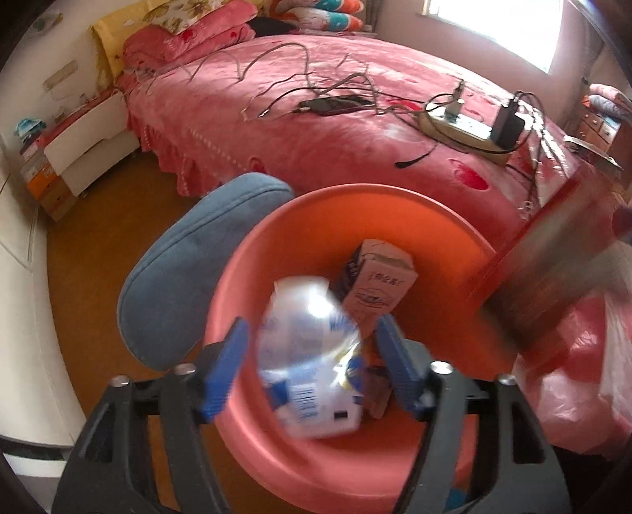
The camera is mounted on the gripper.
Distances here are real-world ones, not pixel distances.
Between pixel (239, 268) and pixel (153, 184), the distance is 1135 millimetres.
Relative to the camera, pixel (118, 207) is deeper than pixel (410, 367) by 787 millimetres.
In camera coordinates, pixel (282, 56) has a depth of 643 millimetres.
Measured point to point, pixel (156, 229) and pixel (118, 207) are 351 millimetres apart.
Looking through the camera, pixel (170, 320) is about 189 millimetres away.
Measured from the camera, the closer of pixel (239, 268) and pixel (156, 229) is pixel (239, 268).
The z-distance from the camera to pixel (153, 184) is 938 millimetres.
